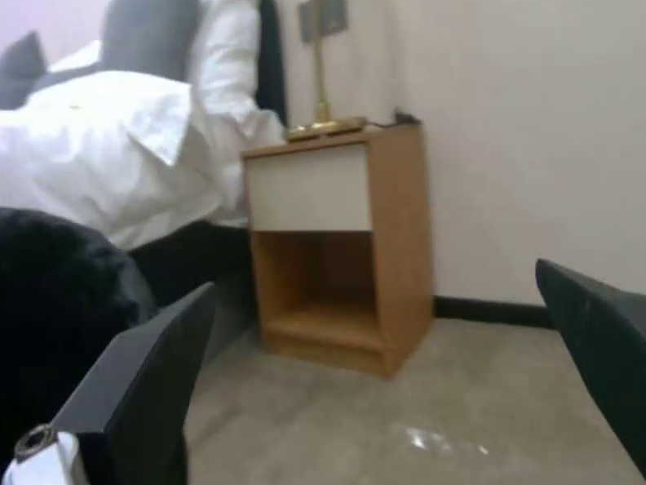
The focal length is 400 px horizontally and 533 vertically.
What depth would a depth sensor at the camera report for the spot at column 363, row 26?
A. 198.7 centimetres
B. 116.7 centimetres
C. 338.1 centimetres
D. 68.6 centimetres
B. 116.7 centimetres
What's the range from the camera to the spot at column 178, row 60?
A. 253.0 centimetres
B. 117.1 centimetres
C. 54.2 centimetres
D. 546.5 centimetres
B. 117.1 centimetres
Estimate the camera's range to the spot at column 589, row 211.
A. 91.2 centimetres
B. 176.0 centimetres
A. 91.2 centimetres
What distance separates the spot at column 444, row 185 from the spot at column 178, row 60?
A. 389.6 centimetres
B. 177.5 centimetres
C. 855.3 centimetres
D. 80.8 centimetres
D. 80.8 centimetres
The spot at column 444, row 185 — depth?
A. 66.2 centimetres
B. 39.6 centimetres
C. 110.7 centimetres
C. 110.7 centimetres
Please compute the straight-line distance between the spot at column 363, row 26 and the spot at column 360, row 370.
A. 103.3 centimetres
B. 73.4 centimetres
C. 145.4 centimetres
B. 73.4 centimetres
how far apart the spot at column 589, row 211 and the spot at column 486, row 367
A. 37.1 centimetres
B. 15.0 centimetres
C. 23.6 centimetres
D. 9.5 centimetres
A. 37.1 centimetres
